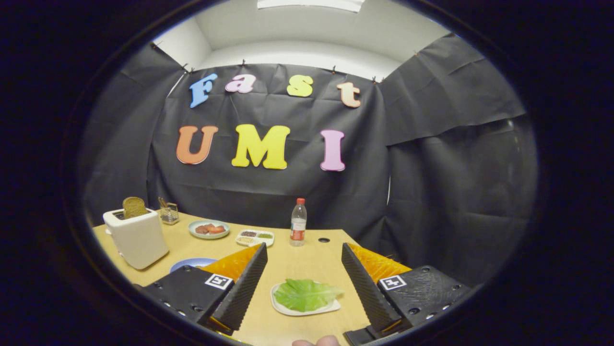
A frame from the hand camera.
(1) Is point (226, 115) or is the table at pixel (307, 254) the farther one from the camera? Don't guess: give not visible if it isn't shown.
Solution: point (226, 115)
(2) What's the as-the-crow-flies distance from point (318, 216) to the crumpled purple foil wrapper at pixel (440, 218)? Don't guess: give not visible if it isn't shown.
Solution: not visible
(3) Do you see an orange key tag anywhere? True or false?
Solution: false
